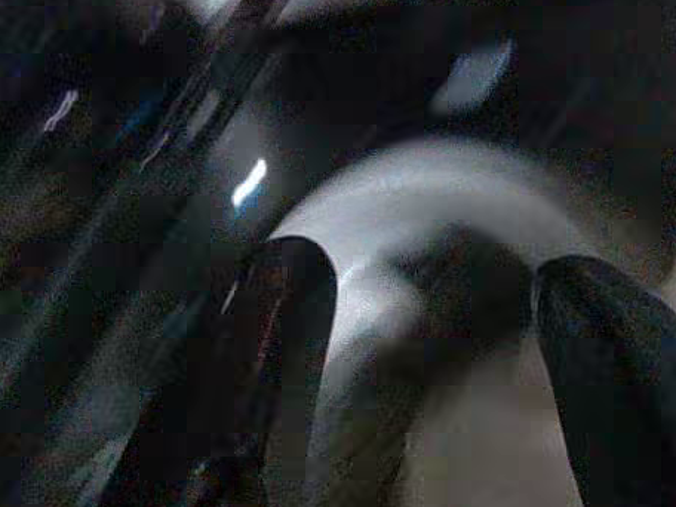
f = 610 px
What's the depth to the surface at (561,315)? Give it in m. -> about 0.091 metres
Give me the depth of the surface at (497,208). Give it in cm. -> about 42.8 centimetres
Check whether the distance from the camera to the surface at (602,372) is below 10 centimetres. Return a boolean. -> true
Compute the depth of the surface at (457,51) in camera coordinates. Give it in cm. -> about 38.6 centimetres
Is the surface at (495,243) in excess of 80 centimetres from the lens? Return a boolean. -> false
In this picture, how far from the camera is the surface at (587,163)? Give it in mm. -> about 345 millimetres
